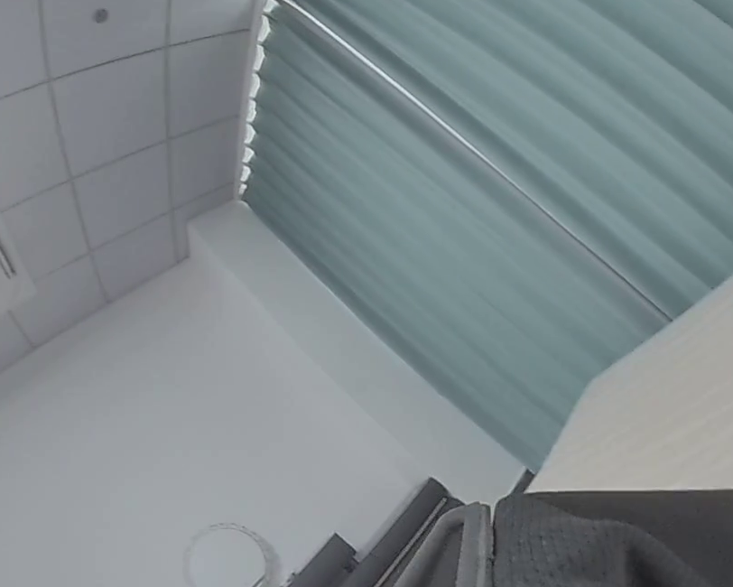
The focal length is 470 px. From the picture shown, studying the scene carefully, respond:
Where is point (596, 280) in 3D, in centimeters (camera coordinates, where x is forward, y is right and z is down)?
(182.3, 96.9, -5.0)

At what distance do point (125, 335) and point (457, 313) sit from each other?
7.442 feet

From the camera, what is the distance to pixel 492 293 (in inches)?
90.20

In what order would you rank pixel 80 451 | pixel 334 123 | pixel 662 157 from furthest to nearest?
pixel 80 451
pixel 334 123
pixel 662 157

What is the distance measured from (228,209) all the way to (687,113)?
3060 mm

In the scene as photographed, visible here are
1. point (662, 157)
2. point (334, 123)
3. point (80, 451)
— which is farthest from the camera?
point (80, 451)

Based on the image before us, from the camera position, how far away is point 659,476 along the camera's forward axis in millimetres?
750

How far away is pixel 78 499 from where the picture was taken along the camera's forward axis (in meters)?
2.591

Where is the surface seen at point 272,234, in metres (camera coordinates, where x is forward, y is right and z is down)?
(3.466, -0.697, -0.423)

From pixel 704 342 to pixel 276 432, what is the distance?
2.610 m

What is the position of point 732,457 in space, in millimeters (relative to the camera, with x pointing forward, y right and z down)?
(574, 566, 276)

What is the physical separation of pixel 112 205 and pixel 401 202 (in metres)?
1.734

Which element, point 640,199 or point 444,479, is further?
point 444,479

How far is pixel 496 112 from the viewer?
5.756 feet

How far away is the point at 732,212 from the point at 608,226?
1.607 feet

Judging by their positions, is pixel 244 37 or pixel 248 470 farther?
pixel 248 470

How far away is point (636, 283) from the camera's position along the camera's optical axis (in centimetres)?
169.0

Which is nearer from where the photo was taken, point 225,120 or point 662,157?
point 662,157

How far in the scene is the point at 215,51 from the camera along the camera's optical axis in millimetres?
2418

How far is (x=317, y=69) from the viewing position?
2.344 m

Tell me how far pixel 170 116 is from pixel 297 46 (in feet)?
2.691

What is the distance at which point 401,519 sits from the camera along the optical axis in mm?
2592

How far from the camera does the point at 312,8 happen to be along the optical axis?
2151 mm
